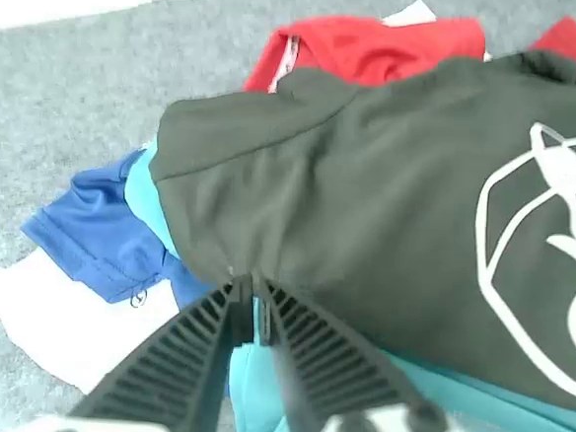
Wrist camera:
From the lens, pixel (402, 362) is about 19.5 cm away.
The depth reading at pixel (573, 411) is 18.5 cm.
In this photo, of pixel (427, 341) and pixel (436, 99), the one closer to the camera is pixel (427, 341).
